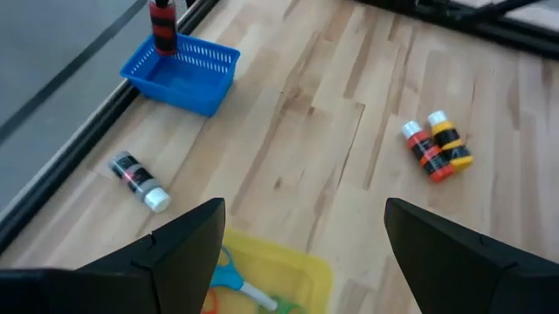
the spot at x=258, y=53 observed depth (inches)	21.0
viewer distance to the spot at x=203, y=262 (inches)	3.3
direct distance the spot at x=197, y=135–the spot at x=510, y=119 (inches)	21.3
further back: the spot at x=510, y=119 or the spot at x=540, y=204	spot at x=510, y=119
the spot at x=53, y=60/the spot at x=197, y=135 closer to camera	spot at x=197, y=135
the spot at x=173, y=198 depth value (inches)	15.6
